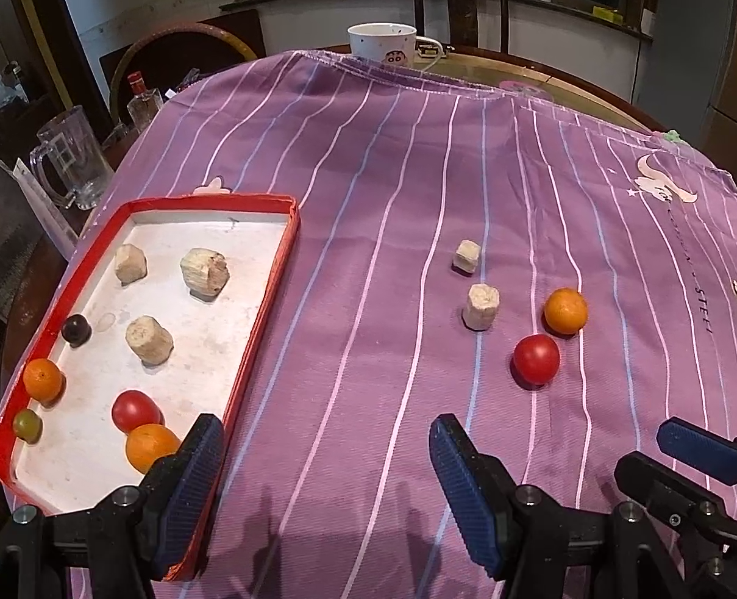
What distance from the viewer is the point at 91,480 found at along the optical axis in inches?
7.26

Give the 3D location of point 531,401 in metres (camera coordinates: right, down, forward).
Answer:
(0.108, 0.064, 0.223)

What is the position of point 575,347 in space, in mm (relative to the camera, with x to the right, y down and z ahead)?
(153, 33, 245)

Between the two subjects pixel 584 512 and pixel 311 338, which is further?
pixel 311 338

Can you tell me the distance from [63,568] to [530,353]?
0.247 meters

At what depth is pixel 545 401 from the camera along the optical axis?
22.2cm

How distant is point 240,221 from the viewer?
0.332 meters

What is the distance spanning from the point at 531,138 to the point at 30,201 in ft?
1.969

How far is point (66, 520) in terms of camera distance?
5.4 centimetres

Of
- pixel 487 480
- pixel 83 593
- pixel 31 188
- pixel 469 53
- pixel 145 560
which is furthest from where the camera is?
pixel 469 53

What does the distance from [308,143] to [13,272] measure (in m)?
0.587

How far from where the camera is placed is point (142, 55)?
120.0 cm

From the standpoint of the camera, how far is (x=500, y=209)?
334mm

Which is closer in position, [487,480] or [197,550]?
[487,480]

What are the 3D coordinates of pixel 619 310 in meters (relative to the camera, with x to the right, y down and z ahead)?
(0.211, 0.006, 0.263)

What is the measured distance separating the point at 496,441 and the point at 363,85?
19.25 inches

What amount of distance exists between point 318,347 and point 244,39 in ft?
5.208

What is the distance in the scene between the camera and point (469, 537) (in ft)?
0.250

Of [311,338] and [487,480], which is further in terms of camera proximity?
[311,338]

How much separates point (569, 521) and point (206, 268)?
0.264m

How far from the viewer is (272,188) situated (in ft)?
1.191

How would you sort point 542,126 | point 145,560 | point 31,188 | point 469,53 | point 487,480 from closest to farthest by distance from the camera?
point 145,560 < point 487,480 < point 31,188 < point 542,126 < point 469,53

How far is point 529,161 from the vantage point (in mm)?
371
